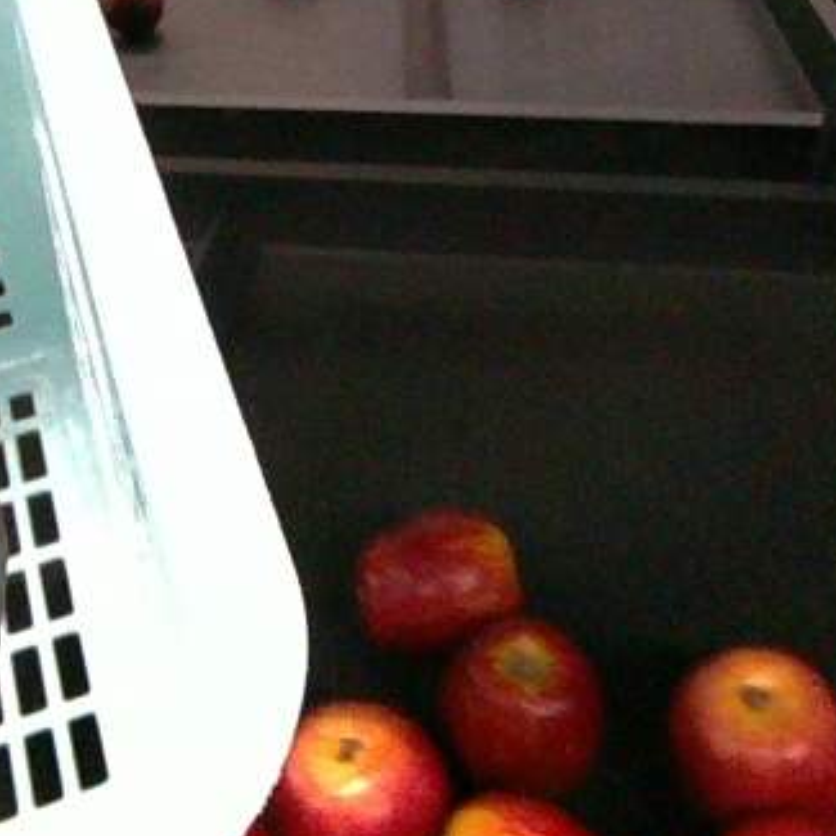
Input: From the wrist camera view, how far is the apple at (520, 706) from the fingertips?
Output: It's 406mm.
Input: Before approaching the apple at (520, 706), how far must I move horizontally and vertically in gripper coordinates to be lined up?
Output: Move the gripper 73mm right and 321mm down.
